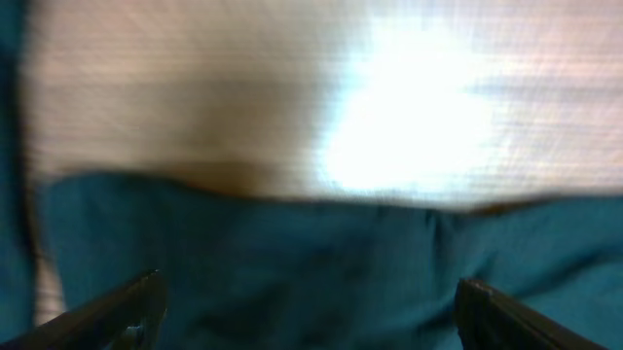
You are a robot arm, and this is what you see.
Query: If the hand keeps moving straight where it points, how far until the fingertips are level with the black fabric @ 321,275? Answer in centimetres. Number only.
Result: 4.3
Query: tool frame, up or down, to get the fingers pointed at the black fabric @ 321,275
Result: down
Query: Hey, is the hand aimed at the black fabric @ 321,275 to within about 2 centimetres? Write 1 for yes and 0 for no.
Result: 0
